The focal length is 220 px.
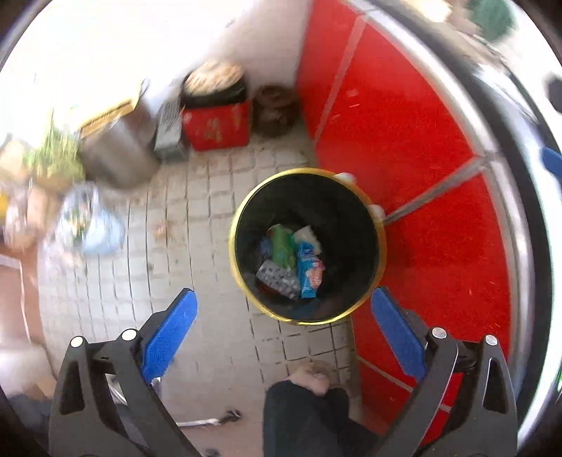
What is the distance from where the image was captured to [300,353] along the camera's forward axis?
29.18 inches

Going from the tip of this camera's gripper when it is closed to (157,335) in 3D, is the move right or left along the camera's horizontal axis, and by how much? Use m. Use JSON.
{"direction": "left", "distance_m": 0.050}

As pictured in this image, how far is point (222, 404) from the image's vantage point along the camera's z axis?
657 mm

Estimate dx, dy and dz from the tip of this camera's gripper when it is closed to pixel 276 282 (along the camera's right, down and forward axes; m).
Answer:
(-0.013, 0.091, 0.381)

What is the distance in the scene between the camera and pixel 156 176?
86.7 cm

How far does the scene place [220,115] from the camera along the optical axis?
2.398ft

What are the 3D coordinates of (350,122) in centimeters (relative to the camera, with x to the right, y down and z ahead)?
(19.6, -30.9, 54.8)

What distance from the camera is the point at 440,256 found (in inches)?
12.31

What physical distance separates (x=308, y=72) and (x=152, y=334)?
97.7 centimetres

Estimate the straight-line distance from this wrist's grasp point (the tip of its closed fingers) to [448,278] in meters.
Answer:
0.339

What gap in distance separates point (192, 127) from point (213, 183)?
10.49 inches

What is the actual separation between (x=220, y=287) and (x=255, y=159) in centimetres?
57.5

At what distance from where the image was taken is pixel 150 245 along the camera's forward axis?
813mm

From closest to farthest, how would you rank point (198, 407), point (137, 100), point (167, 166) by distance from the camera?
point (137, 100), point (198, 407), point (167, 166)

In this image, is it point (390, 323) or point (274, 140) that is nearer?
point (390, 323)

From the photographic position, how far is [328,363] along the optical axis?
2.417 ft

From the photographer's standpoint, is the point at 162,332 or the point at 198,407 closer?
the point at 162,332

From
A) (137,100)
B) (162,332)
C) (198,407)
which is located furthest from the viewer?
(198,407)

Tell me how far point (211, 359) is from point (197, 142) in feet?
2.988

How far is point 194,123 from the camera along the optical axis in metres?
0.740

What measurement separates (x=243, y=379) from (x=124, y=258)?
2.411 feet

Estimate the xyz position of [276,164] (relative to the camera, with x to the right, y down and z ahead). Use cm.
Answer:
(-2.6, -29.5, 94.4)

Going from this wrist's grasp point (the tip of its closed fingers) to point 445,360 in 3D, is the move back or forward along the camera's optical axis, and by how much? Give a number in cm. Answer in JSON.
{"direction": "back", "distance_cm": 8.1}

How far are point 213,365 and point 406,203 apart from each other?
2.784 ft

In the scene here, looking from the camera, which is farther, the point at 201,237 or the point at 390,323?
the point at 201,237

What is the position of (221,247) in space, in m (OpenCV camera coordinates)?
(-0.242, 0.068, 0.840)

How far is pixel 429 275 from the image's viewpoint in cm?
34.4
